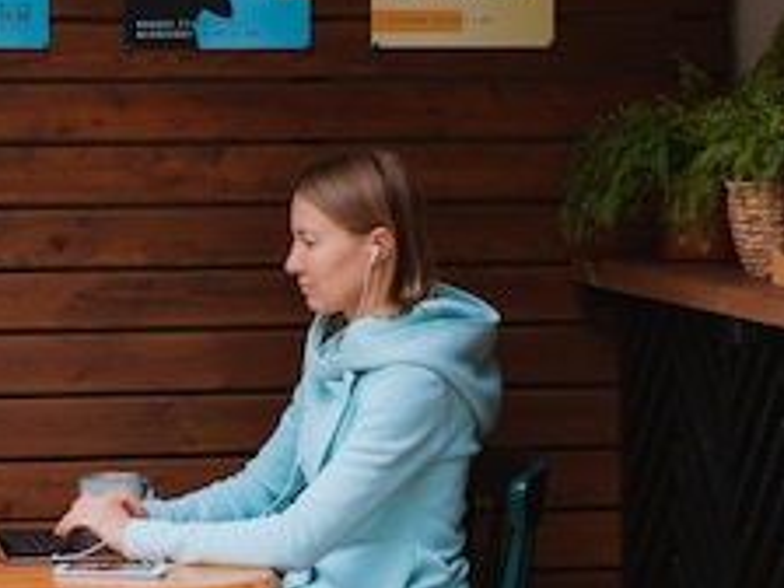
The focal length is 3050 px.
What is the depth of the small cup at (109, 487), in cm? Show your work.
Edges: (79, 482), (150, 490)
Physical size ≈ 12.7 cm
Size in pixels = √((150 − 79)² + (490 − 482)²) = 71 px
Depth = focal length × physical size ÷ size in pixels = 3050 × 12.7 ÷ 71 = 545.6 cm
